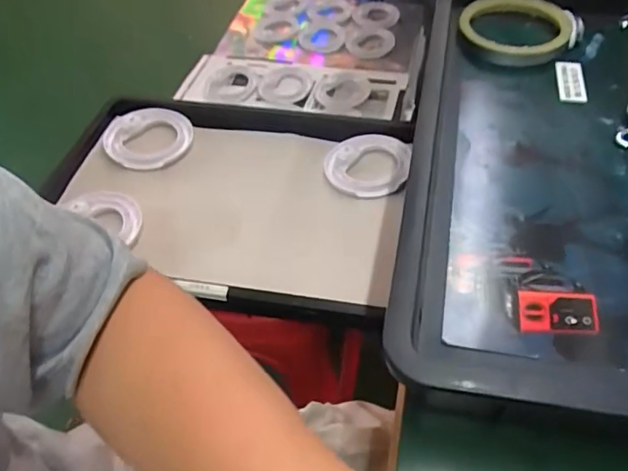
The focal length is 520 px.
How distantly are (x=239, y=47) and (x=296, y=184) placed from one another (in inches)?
36.01

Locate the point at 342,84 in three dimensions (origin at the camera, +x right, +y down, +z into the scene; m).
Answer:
(0.070, -0.360, 1.225)

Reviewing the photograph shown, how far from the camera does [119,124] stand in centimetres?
86.2

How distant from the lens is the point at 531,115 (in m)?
0.494

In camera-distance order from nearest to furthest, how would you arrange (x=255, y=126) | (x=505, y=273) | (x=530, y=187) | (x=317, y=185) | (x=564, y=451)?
(x=564, y=451) → (x=505, y=273) → (x=530, y=187) → (x=317, y=185) → (x=255, y=126)

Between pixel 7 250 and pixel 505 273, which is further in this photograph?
pixel 505 273

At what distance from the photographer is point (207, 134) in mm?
885

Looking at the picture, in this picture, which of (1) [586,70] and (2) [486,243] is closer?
(2) [486,243]

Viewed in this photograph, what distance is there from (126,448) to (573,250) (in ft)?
1.084

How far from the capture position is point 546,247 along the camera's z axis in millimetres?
395

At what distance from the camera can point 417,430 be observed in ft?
1.162

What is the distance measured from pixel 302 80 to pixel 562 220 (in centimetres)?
95.1

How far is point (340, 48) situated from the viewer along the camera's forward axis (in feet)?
4.504

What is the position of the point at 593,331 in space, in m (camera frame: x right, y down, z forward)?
(0.192, 0.066, 0.347)

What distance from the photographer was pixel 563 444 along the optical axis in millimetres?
306

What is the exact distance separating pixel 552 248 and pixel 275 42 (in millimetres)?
1157

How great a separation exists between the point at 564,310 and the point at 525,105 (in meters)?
0.239

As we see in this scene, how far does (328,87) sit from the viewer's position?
1.227 meters

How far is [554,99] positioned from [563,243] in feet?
0.641

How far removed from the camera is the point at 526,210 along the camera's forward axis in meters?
0.420

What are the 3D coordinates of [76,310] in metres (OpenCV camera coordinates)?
(-0.122, 0.038, 0.283)

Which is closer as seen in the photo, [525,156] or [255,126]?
[525,156]

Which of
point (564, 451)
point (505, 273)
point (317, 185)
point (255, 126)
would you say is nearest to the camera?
point (564, 451)
